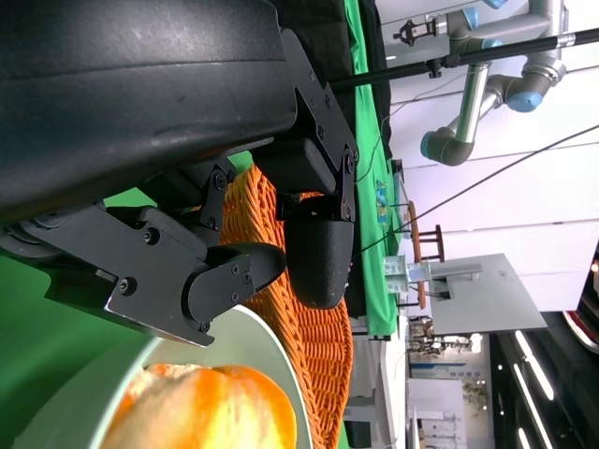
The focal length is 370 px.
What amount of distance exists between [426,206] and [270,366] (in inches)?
79.44

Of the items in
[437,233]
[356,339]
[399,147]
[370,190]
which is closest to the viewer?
[370,190]

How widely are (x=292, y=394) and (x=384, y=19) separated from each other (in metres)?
1.883

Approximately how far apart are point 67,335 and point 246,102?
184 millimetres

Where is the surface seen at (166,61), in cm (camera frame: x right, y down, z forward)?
(-2.5, -2.9, 6.4)

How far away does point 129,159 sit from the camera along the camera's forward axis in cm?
6.3

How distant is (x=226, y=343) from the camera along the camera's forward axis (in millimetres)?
207

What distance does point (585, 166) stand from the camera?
176.6cm

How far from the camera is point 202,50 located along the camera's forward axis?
71mm

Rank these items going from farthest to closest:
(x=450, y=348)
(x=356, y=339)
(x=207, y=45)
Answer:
(x=450, y=348), (x=356, y=339), (x=207, y=45)

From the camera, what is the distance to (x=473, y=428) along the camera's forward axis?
179.87 inches

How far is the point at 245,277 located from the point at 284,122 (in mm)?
51

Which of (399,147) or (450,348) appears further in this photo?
(450,348)

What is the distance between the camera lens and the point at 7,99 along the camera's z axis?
0.158 ft

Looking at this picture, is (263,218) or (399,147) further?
(399,147)

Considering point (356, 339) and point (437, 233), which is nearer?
point (356, 339)

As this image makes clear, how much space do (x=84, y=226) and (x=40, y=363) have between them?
0.513 ft

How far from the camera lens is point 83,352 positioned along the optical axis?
0.669 ft

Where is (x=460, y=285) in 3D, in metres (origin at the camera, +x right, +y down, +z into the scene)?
(0.600, 0.234, 1.424)

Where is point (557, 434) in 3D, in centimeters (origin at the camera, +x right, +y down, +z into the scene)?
(288.3, 239.4, 415.3)

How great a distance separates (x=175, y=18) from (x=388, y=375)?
46.51 inches

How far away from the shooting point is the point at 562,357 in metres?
4.093

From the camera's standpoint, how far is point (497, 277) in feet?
4.743
